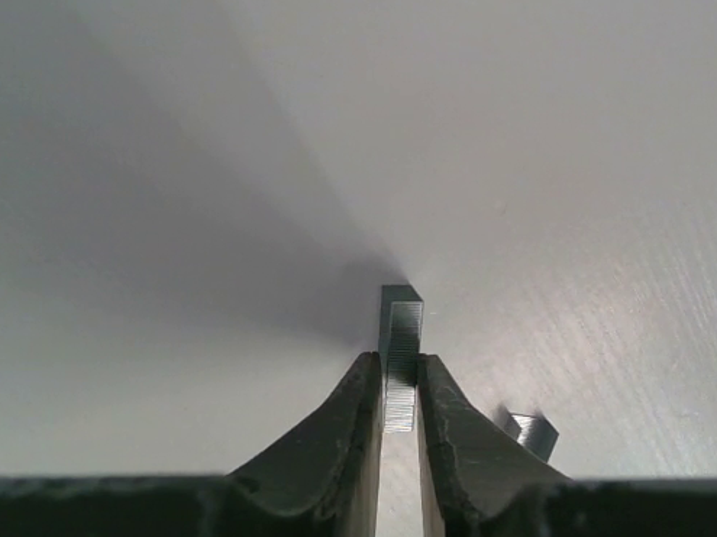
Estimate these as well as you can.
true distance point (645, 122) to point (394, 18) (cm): 6.9
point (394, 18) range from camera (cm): 13.6
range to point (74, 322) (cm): 14.4
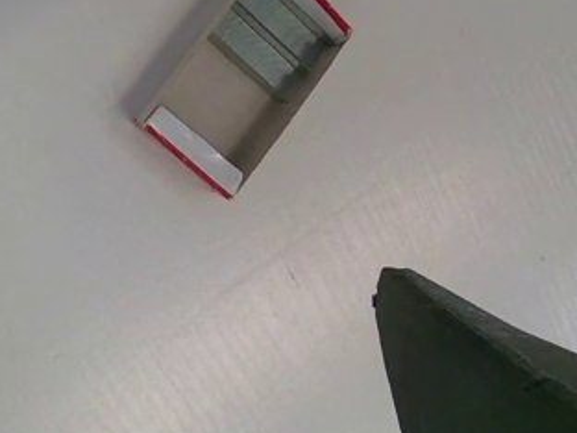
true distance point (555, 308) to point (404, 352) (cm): 21.1
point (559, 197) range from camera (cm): 32.6
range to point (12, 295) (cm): 23.2
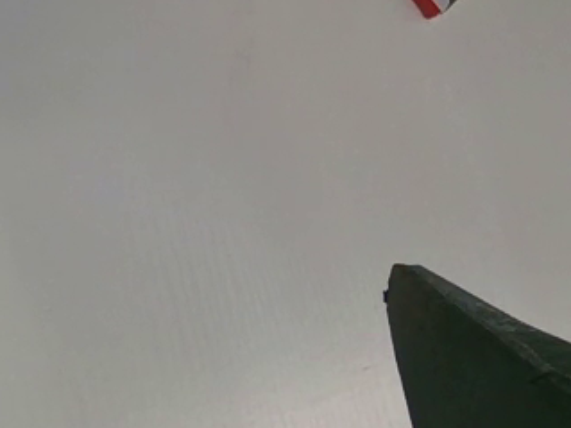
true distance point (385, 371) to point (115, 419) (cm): 11.3
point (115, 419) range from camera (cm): 28.5
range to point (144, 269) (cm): 28.9
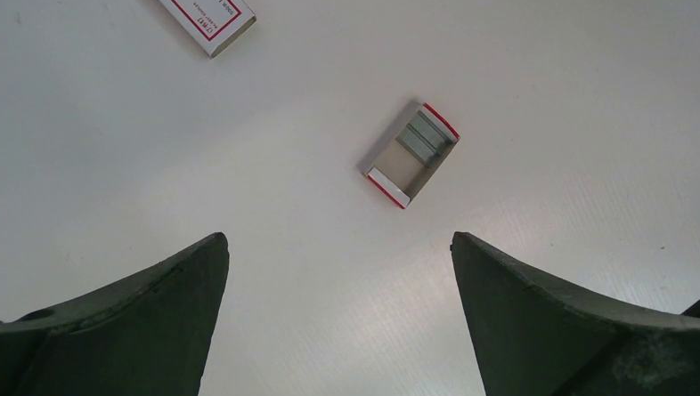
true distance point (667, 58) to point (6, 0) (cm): 48.4
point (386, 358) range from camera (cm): 29.1
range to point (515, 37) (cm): 29.5
